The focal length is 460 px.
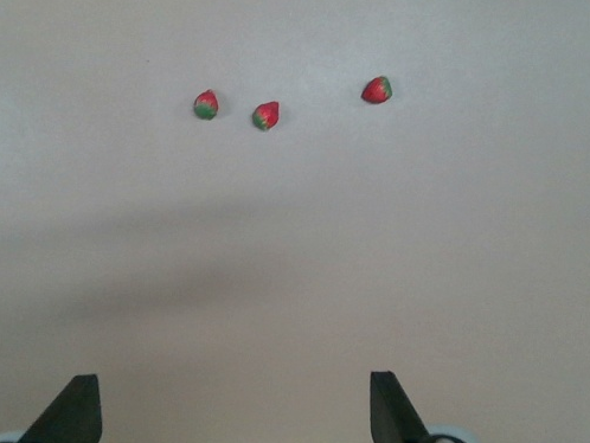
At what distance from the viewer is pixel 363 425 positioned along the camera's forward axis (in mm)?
688

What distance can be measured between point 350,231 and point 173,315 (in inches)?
10.80

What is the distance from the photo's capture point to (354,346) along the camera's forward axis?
668mm

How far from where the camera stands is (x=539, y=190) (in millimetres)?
641

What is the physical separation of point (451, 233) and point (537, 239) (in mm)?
120

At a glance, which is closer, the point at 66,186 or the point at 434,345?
the point at 66,186

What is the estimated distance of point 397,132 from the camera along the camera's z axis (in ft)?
2.02

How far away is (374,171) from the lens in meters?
0.62

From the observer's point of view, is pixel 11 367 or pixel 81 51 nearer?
pixel 81 51

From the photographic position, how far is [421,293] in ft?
2.17

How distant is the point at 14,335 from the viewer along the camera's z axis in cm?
63.2

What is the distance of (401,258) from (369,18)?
0.32 meters

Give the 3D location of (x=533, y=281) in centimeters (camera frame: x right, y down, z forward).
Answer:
(33.5, 8.4, 66.6)

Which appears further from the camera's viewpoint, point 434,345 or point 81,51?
point 434,345

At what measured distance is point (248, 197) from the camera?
62.0cm

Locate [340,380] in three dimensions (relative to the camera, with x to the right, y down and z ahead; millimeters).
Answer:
(65, 231, 673)

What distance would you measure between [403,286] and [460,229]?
4.35 inches

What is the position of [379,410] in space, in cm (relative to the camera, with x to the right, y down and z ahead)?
(2.5, 5.6, 13.9)

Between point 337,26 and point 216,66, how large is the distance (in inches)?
6.49

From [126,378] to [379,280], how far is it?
39.1cm

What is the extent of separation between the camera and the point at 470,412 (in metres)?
0.70
